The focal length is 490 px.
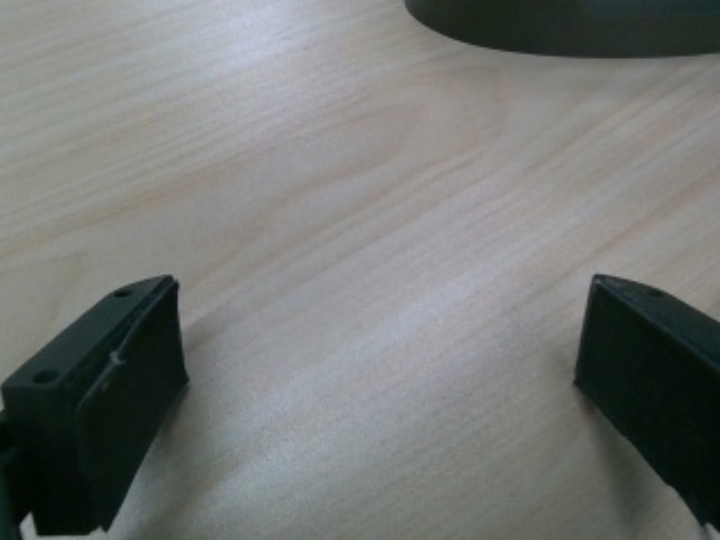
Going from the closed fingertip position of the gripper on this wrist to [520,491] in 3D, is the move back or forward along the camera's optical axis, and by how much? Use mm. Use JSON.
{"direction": "back", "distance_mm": 21}

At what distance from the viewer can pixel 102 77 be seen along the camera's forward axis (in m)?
0.139

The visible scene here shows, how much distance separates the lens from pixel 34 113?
0.131 meters

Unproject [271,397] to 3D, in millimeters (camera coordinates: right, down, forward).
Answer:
(-18, 26, 99)

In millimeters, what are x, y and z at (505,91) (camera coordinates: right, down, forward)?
(42, -52, 144)

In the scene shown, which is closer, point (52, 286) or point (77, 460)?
point (77, 460)

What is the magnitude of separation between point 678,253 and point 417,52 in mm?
91

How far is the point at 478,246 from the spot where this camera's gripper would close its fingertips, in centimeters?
2.8

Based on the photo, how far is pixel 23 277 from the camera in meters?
0.107

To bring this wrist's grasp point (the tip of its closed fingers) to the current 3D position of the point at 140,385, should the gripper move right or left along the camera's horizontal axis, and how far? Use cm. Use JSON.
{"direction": "left", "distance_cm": 3.6}

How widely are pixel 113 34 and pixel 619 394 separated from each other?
167mm

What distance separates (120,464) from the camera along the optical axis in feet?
0.217

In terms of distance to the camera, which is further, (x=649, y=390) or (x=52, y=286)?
(x=52, y=286)

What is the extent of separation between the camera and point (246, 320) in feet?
0.348

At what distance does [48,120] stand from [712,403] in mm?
159

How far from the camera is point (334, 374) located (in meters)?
0.102

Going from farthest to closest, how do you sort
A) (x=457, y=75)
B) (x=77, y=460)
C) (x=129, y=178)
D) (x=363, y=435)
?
(x=457, y=75) > (x=129, y=178) > (x=363, y=435) > (x=77, y=460)

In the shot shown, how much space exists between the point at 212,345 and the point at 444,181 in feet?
0.230

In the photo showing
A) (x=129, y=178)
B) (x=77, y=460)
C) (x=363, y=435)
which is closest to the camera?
(x=77, y=460)

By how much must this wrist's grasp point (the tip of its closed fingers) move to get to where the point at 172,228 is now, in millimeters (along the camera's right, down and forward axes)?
(-49, -18, 2)

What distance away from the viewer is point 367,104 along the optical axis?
0.455 feet

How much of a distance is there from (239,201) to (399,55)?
70mm

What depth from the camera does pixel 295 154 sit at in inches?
5.06

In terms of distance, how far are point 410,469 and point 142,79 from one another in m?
0.128

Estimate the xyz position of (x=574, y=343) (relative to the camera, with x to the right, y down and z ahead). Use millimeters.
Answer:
(46, 16, 108)

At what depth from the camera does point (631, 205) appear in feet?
0.414

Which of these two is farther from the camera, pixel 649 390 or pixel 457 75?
pixel 457 75
